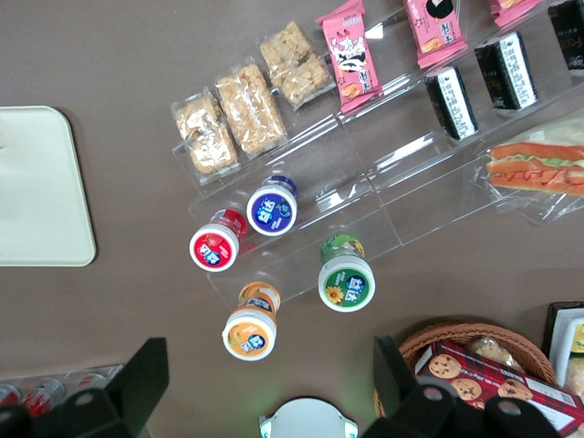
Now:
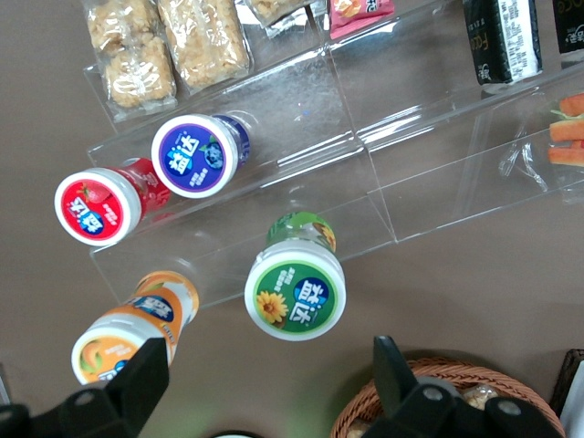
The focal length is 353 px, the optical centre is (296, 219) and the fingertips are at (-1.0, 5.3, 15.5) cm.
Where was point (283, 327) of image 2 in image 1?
[342, 304]
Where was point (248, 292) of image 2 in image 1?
[320, 287]
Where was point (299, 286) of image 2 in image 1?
[348, 281]
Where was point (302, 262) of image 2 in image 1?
[348, 268]
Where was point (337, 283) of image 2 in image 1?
[369, 276]
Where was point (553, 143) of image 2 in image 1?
[491, 174]
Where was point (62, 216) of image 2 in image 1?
[194, 256]
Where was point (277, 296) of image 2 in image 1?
[337, 287]
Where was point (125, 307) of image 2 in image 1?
[246, 305]
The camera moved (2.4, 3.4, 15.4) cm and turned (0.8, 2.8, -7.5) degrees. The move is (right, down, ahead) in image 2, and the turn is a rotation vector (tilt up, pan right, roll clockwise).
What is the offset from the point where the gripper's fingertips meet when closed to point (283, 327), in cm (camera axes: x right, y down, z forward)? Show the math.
Match in image 1: (342, 304)
Lens distortion: small
Without the rotation = (342, 304) rotated by (-0.8, -2.8, 7.5) degrees = (313, 313)
Shift in x = 313 - 283 = 30 px
Pixels from centre = 313 - 296 = 17 px
Depth = (focal length * move right - pixels from centre * move ahead) / shift = (353 * 2.4 - 17 * 15.4) / 30 = (847.2 - 261.8) / 30 = 585.4 / 30 = 19.5 cm
Right of the camera = (x - centre x) * depth / focal length = (283 - 296) * 19.5 / 353 = -0.7 cm
Down from the camera = (y - centre y) * depth / focal length = (327 - 219) * 19.5 / 353 = 6.0 cm
From the fingertips = (right, down, depth) - fingertips = (-0.7, 6.0, 19.5) - (-1.0, 5.3, 15.5) = (0.3, 0.7, 4.0) cm
Would closing now pinch that exact spot? no
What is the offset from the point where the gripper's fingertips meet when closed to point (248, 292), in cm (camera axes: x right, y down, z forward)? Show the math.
Match in image 1: (320, 287)
Lens distortion: small
Without the rotation = (320, 287) rotated by (-0.8, -2.8, 7.5) degrees = (293, 293)
Shift in x = 293 - 248 = 45 px
Pixels from centre = 293 - 296 = -3 px
Depth = (focal length * move right - pixels from centre * move ahead) / shift = (353 * 2.4 - (-3) * 15.4) / 45 = (847.2 - (-46.2)) / 45 = 893.4 / 45 = 19.9 cm
Right of the camera = (x - centre x) * depth / focal length = (248 - 296) * 19.9 / 353 = -2.7 cm
Down from the camera = (y - centre y) * depth / focal length = (292 - 219) * 19.9 / 353 = 4.1 cm
From the fingertips = (right, down, depth) - fingertips = (-2.7, 4.1, 19.9) - (-1.0, 5.3, 15.5) = (-1.7, -1.2, 4.4) cm
Would closing now pinch that exact spot? no
